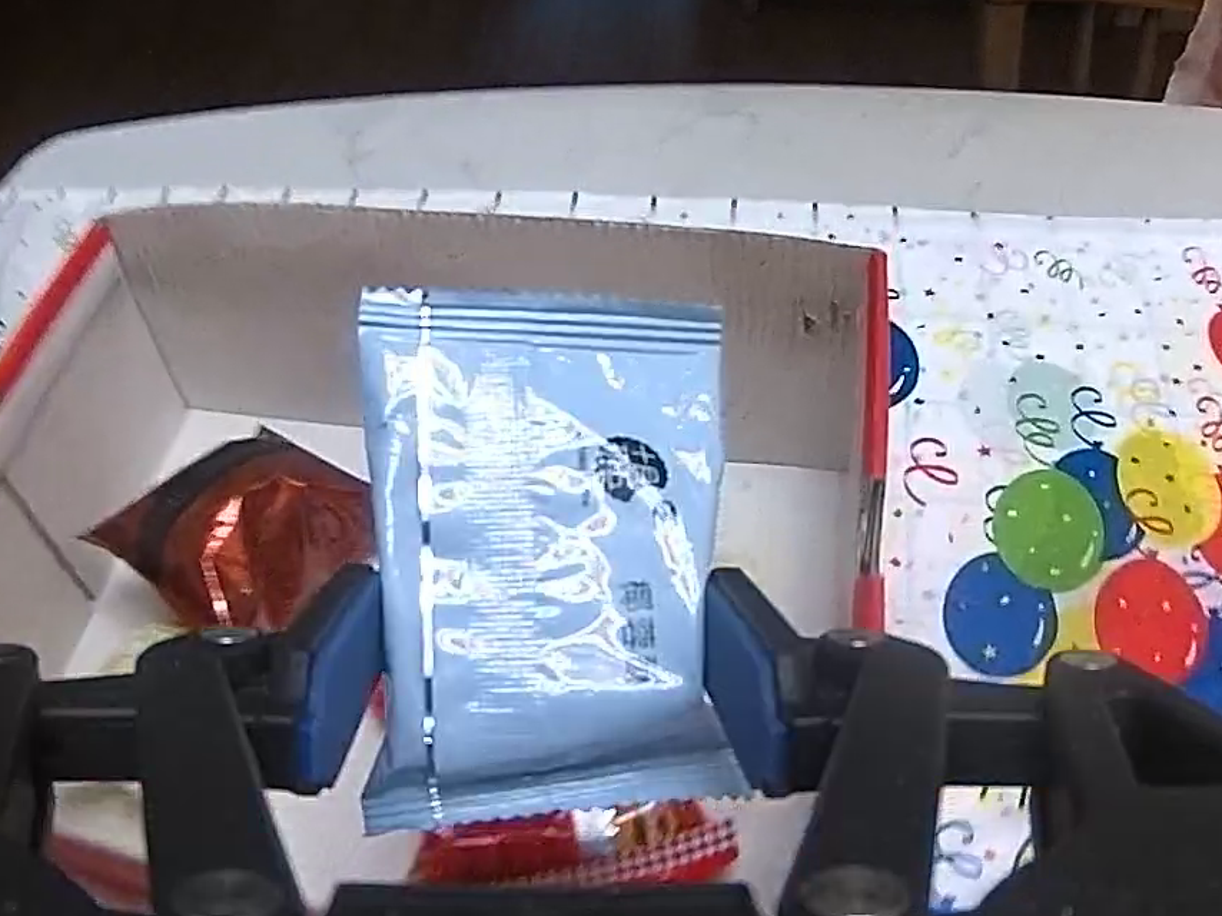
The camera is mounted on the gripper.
Prompt: Width of the light blue snack packet please. In centimeters, please. Tell me briefly.
Response: Best guess: 4.6cm.

Prompt: Estimate how far from the lens the light blue snack packet is. In centimeters, please. Tell me briefly.
Response: Estimated at 15.3cm.

Prompt: How long is the light blue snack packet please, in centimeters? Tell me briefly.
Response: Around 7.5cm, longest side.

